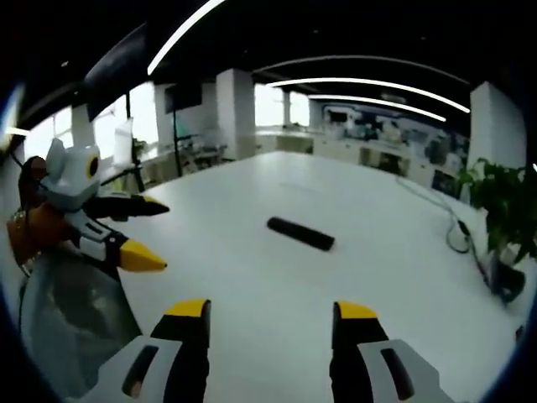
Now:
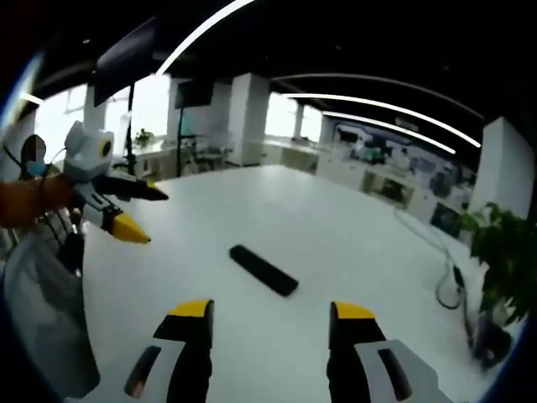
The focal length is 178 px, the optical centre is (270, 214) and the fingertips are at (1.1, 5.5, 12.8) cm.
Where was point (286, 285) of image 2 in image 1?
[324, 242]
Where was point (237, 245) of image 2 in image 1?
[271, 218]
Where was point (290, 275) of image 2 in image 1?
[324, 235]
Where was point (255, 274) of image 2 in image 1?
[295, 237]
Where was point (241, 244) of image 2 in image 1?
[275, 217]
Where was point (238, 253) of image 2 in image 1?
[275, 224]
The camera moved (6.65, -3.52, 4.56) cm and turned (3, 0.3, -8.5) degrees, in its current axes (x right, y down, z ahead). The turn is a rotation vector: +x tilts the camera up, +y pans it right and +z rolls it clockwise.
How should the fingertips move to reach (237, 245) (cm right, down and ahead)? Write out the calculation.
In image 1: (271, 218)
Lens distortion: small
With the camera's turn undone = (271, 218) rotated by (-3, -0.3, 8.5) degrees = (269, 227)
Disparity in x = 269 - 237 = 32 px
Pixels from centre = 269 - 270 = -1 px
Depth = (focal length * move right - pixels from centre * move ahead) / disparity = (178 * 6.65 - (-1) * 4.56) / 32 = (1183.7 - (-4.56)) / 32 = 1188.26 / 32 = 37.1 cm
Right of the camera: about -7.1 cm
Down from the camera: about 6.5 cm
From the fingertips = (right, down, depth) - fingertips = (-7.1, 6.5, 37.1) - (1.1, 5.5, 12.8) = (-8.2, 1.0, 24.3) cm
Would closing now pinch that exact spot? no
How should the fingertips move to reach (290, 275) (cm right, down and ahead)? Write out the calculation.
In image 1: (324, 235)
Lens distortion: small
With the camera's turn undone = (324, 235) rotated by (-3, -0.3, 8.5) degrees = (319, 252)
Disparity in x = 319 - 290 = 29 px
Pixels from centre = 319 - 270 = 49 px
Depth = (focal length * move right - pixels from centre * move ahead) / disparity = (178 * 6.65 - 49 * 4.56) / 29 = (1183.7 - 223.44) / 29 = 960.26 / 29 = 33.1 cm
Right of the camera: about 3.9 cm
Down from the camera: about 11.9 cm
From the fingertips = (right, down, depth) - fingertips = (3.9, 11.9, 33.1) - (1.1, 5.5, 12.8) = (2.8, 6.4, 20.3) cm
Would closing now pinch that exact spot? no
